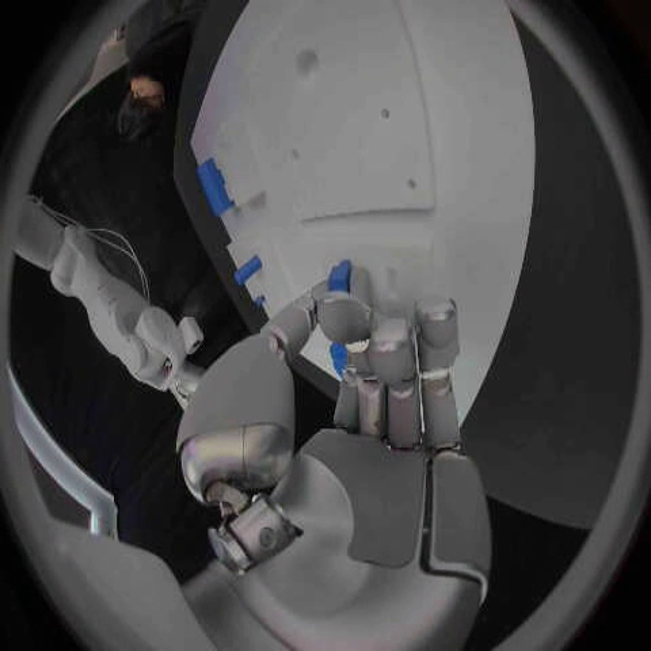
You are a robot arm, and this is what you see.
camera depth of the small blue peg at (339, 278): 11.6 cm
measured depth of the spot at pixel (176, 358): 26.9 cm
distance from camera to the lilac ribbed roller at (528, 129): not in the image
